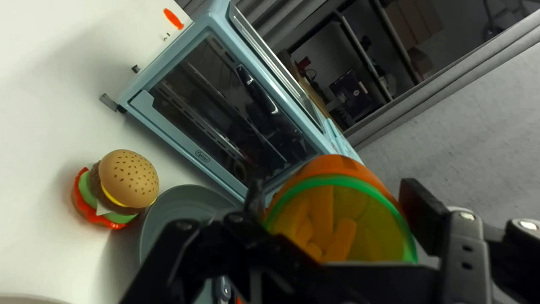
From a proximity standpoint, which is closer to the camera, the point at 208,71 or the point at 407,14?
the point at 208,71

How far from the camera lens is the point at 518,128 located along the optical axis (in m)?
1.041

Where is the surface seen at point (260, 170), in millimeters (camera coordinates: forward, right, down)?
(506, -17, 29)

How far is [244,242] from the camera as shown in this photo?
10.6 cm

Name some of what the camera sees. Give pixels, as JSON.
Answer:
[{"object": "orange sticks", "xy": [341, 238]}]

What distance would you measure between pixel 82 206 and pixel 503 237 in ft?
1.051

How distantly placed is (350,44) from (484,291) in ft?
8.674

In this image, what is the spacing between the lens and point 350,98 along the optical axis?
2.624 m

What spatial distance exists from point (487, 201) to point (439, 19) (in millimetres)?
1809

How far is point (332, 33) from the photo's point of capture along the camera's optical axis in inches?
96.26

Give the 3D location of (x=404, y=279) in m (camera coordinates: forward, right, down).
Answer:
(0.090, 0.039, 0.037)

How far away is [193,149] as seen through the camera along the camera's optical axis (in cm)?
44.9

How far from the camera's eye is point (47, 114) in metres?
0.334

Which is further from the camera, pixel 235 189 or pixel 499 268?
pixel 235 189

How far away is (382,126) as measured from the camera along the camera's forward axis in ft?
4.106

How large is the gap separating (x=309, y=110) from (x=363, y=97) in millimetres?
2236

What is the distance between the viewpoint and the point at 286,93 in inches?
17.06

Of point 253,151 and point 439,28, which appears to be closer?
point 253,151
